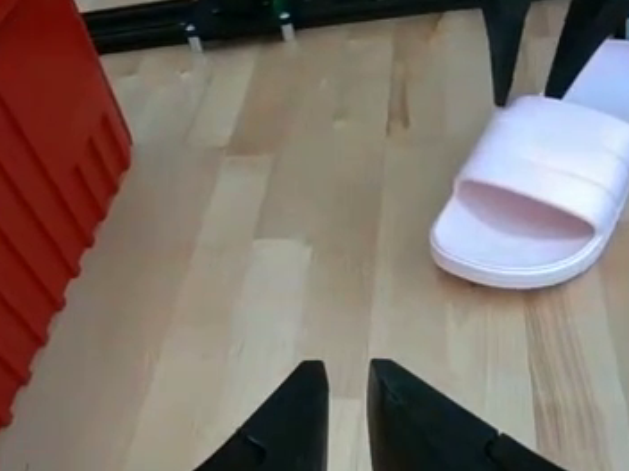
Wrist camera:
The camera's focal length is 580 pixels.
For a two-finger grasp, how wide is the wide strap at (556, 152)?
a: 18.3 centimeters b: 9.0 centimeters
=> b
Quick check: width of the pink slide at (542, 186)?
a: 4.5 centimeters b: 9.3 centimeters
=> b
